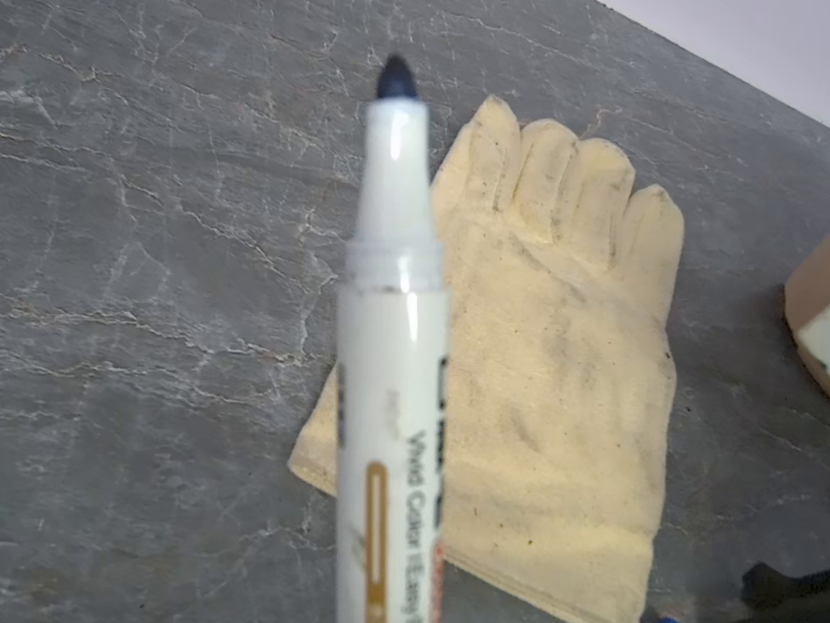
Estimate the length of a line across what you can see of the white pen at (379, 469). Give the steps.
Physical size ~ 1.2 cm
Opposite edges: (338, 469), (441, 471)
Apparent size = sqrt((441 - 338)**2 + (471 - 469)**2) = 103 px
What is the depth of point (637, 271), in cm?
29.0
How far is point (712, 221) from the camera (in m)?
0.348
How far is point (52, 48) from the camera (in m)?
0.244
